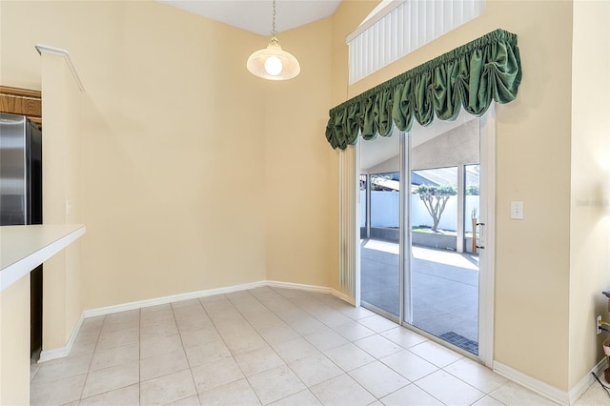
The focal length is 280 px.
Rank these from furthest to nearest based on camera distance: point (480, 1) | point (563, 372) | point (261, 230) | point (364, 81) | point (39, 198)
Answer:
point (261, 230) > point (364, 81) > point (39, 198) > point (480, 1) > point (563, 372)

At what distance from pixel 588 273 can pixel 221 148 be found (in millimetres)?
3984

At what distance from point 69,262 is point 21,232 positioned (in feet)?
5.01

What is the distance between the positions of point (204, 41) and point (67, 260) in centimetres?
313

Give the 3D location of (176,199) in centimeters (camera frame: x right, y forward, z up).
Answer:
(-169, 374, 4)

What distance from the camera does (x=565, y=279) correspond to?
1839 millimetres

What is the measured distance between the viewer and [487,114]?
222 cm

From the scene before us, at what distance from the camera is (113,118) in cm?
336

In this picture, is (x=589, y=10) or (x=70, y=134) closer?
(x=589, y=10)

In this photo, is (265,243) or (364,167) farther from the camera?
(265,243)

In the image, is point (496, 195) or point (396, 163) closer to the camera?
point (496, 195)

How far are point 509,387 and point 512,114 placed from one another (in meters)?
1.95

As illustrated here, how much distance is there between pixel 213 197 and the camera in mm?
3990

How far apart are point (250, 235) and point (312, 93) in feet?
7.48

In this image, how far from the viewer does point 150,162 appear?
3.57 metres

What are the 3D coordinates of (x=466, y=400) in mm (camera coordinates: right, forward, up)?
(1072, 1880, -1313)

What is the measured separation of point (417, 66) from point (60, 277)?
3.74m

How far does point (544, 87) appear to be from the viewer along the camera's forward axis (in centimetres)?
190

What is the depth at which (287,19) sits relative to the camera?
3963 mm

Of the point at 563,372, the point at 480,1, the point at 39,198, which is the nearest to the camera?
the point at 563,372

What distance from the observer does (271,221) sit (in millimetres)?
4363

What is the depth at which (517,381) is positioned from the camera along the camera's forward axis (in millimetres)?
2045

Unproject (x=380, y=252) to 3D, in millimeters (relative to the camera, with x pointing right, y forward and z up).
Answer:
(954, 3566, -618)
